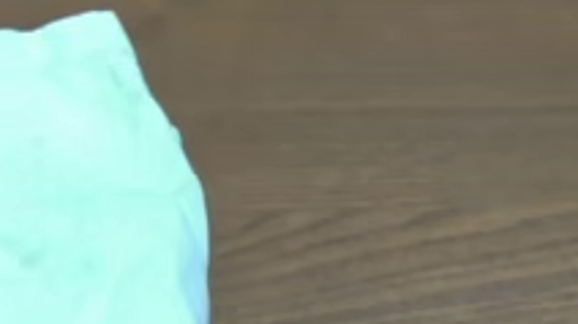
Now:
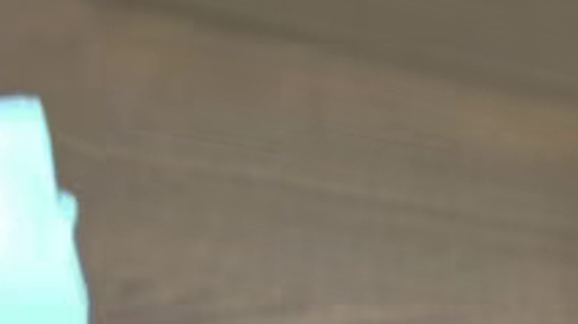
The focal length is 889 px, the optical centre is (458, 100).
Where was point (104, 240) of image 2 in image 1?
[220, 181]
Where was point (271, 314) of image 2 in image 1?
[423, 225]
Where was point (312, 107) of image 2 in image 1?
[419, 40]
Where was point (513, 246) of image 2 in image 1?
out of view
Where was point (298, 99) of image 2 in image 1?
[402, 36]
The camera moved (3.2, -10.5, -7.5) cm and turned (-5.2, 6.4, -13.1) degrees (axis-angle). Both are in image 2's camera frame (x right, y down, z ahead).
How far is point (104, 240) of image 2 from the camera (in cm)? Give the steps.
Match in image 1: (220, 181)
Lens distortion: small
With the camera's turn undone = (220, 181) rotated by (5.2, -6.4, 13.1) degrees = (108, 33)
Shift in y = 33 - 240 = -207 px
Pixels from centre = 33 - 100 = -67 px
Depth = (focal length · move down - pixels from centre · move ahead) / shift = (889 · (-10.5) - (-67) · (-7.5)) / (-207) = (-9334.5 - 502.5) / (-207) = -9837 / (-207) = 47.5 cm
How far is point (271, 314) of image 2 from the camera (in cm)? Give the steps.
Match in image 1: (423, 225)
Lens distortion: small
With the camera's turn undone = (423, 225) rotated by (5.2, -6.4, 13.1) degrees = (306, 123)
Shift in y = 123 - 314 = -191 px
Pixels from centre = 123 - 100 = 23 px
Depth = (focal length · move down - pixels from centre · move ahead) / shift = (889 · (-10.5) - 23 · (-7.5)) / (-191) = (-9334.5 - (-172.5)) / (-191) = -9162 / (-191) = 48.0 cm
